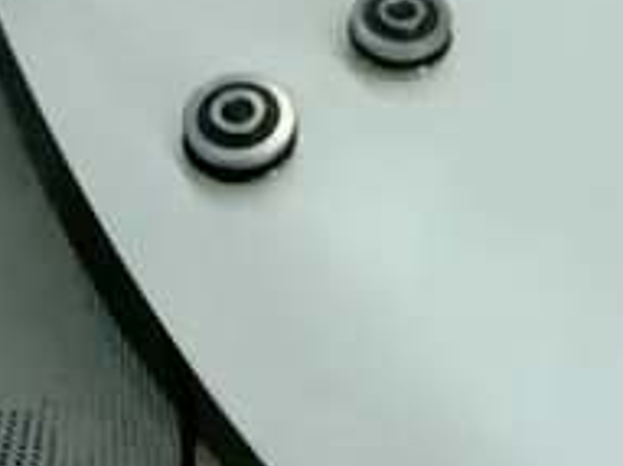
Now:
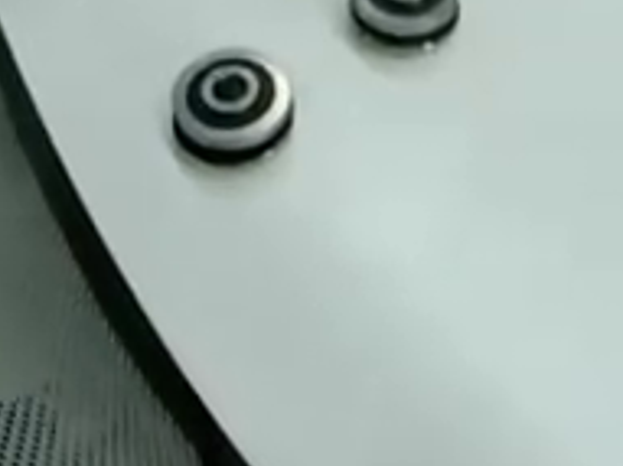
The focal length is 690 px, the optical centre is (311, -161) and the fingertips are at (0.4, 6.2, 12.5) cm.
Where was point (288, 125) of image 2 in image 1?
[292, 146]
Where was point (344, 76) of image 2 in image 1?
[343, 99]
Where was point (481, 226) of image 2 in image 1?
[477, 242]
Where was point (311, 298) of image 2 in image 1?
[318, 310]
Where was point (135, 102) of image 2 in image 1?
[145, 123]
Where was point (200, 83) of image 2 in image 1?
[209, 105]
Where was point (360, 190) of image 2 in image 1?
[360, 208]
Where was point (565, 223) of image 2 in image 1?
[558, 239]
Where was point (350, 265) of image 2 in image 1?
[354, 279]
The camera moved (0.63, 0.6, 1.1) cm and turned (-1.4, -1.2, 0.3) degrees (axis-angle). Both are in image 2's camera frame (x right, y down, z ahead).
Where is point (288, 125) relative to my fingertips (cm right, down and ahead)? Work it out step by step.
In image 1: (292, 146)
Lens distortion: large, but it mostly cancels out here
Corrected for the turn = (292, 146) rotated by (1.4, 1.2, -0.3) degrees = (308, 126)
Shift in x = 308 − 288 = 20 px
Pixels from centre = 308 − 311 = -3 px
Depth = (focal length × move right − pixels from centre × move ahead) ÷ shift = (690 × 0.63 − (-3) × 1.1) ÷ 20 = (434.7 − (-3.3)) ÷ 20 = 438 ÷ 20 = 21.9 cm
Right of the camera ≈ -0.8 cm
Down from the camera ≈ 9.7 cm
From the fingertips = (right, down, depth) − fingertips = (-0.8, 9.7, 21.9) − (0.4, 6.2, 12.5) = (-1.2, 3.5, 9.4) cm
Between the fingers? no
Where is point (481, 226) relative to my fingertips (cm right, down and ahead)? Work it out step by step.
In image 1: (477, 242)
Lens distortion: too large to triangulate
Depth ≈ 19.1 cm
Right of the camera ≈ 5.4 cm
Down from the camera ≈ 12.4 cm
From the fingertips = (right, down, depth) − fingertips = (5.4, 12.4, 19.1) − (0.4, 6.2, 12.5) = (5.0, 6.2, 6.6) cm
Between the fingers? no
